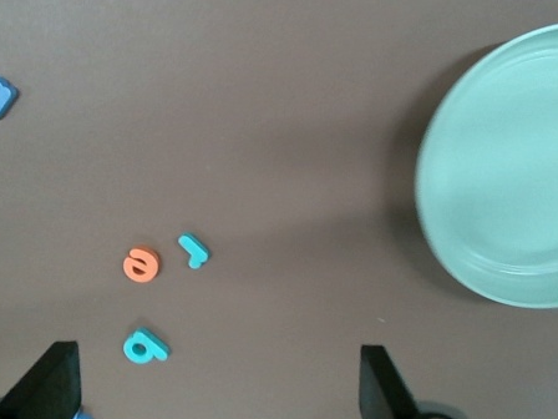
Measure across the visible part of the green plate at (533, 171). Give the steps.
Actual span ≈ 19.6 cm
Edge pixels: (533, 31), (533, 307)
Span in pixels = 307 - 31 = 276 px
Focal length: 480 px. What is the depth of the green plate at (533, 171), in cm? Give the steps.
Depth = focal length · actual span / span in pixels = 480 · 19.6 / 276 = 34.1 cm
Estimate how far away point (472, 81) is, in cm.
32.4
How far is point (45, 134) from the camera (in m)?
0.341
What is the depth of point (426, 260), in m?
0.365
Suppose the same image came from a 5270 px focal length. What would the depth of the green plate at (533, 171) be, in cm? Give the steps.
Depth = focal length · actual span / span in pixels = 5270 · 19.6 / 276 = 374.2 cm
